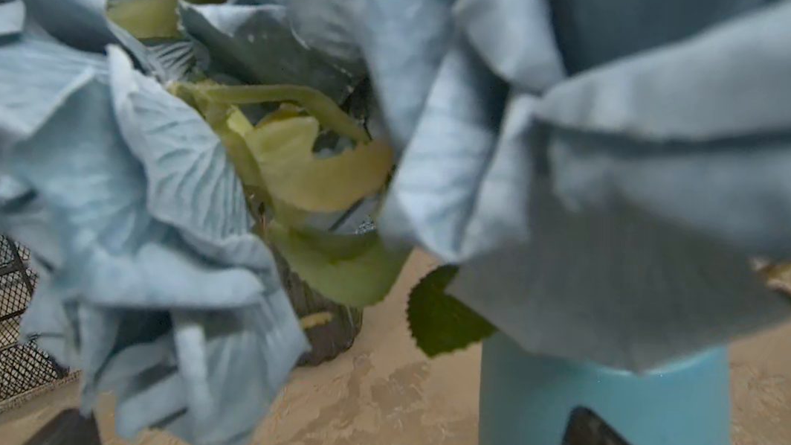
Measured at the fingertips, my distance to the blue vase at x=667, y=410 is 108 mm.
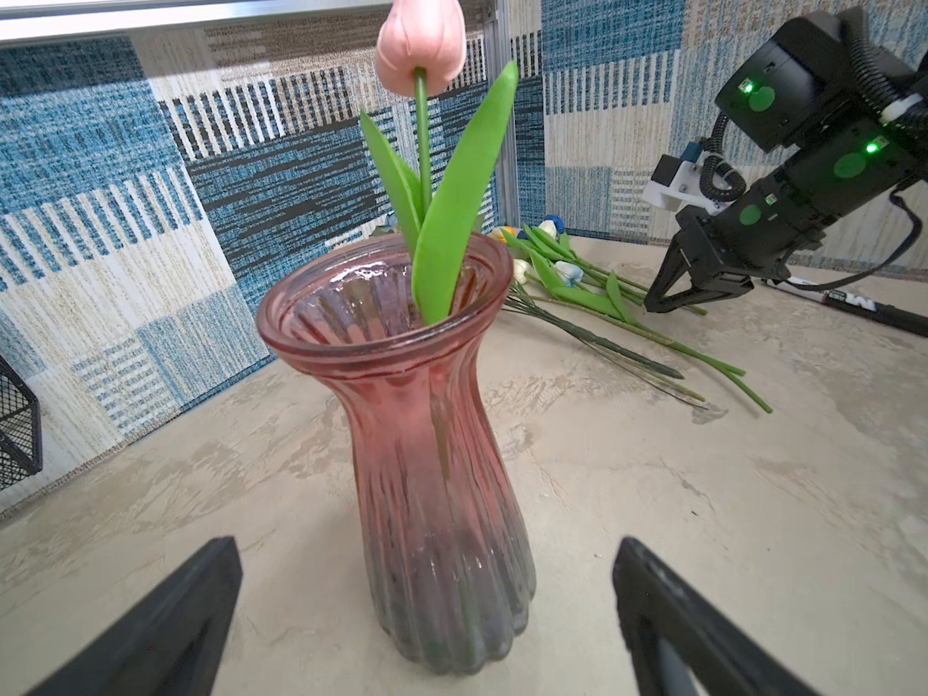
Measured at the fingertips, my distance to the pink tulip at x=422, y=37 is 166 mm.
